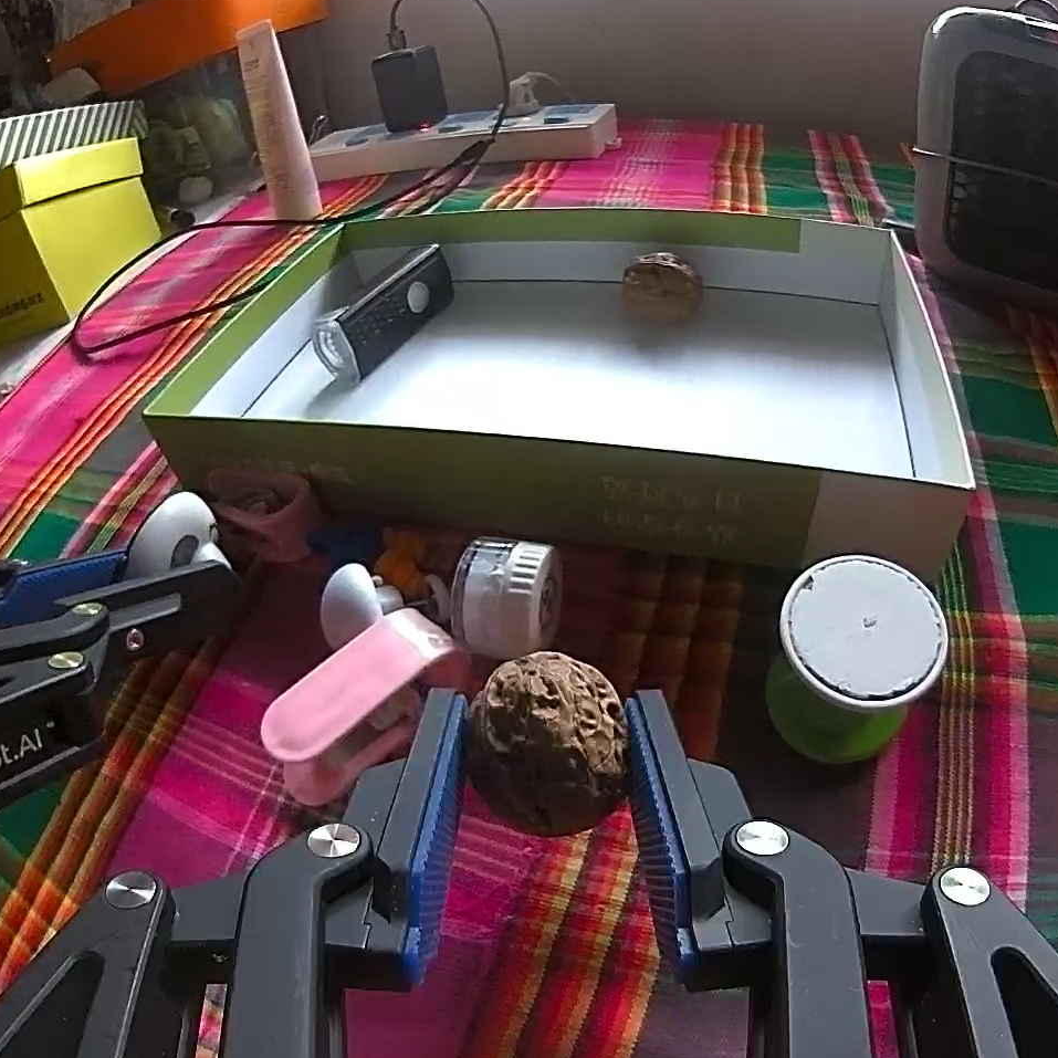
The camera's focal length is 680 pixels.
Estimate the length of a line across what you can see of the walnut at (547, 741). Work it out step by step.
Actual size ≈ 3.1 cm
Endpoints: (547, 650), (547, 837)
Apparent size = 837 − 650 = 187 px
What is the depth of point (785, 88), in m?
0.469
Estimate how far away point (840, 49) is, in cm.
42.5
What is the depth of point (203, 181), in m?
0.519
